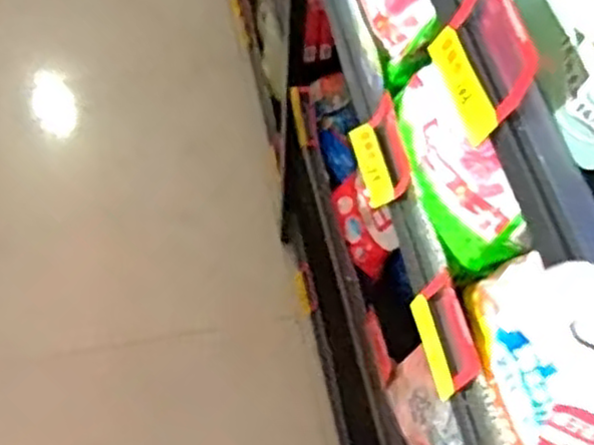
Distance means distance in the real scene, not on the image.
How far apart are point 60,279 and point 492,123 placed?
2123mm

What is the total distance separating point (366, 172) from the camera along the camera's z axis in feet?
2.657

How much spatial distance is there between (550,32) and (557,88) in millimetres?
43

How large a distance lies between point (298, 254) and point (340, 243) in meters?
0.409

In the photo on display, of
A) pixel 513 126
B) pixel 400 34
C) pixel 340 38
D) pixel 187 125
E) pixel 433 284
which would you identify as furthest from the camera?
pixel 187 125

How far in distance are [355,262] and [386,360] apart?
6.87 inches

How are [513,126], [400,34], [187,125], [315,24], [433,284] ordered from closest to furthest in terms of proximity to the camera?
1. [513,126]
2. [433,284]
3. [400,34]
4. [315,24]
5. [187,125]

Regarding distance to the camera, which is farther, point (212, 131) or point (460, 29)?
point (212, 131)

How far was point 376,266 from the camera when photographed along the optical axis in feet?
3.645

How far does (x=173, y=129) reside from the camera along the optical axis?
2428mm

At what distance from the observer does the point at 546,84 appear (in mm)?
505

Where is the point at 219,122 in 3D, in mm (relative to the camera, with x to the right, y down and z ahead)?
(-256, -329, 2467)

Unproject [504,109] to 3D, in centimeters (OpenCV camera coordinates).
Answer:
(13.3, -7.3, 48.3)

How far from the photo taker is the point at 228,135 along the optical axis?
244.7 cm

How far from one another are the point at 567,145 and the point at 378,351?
602mm

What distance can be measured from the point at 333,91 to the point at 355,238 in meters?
0.267

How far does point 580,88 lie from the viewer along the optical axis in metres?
0.473

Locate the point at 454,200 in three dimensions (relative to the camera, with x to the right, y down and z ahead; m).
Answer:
(0.144, -0.020, 0.688)

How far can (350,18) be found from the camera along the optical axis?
2.959ft

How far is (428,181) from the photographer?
2.308 ft

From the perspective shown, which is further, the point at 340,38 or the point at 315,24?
the point at 315,24

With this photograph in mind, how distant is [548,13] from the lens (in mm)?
515
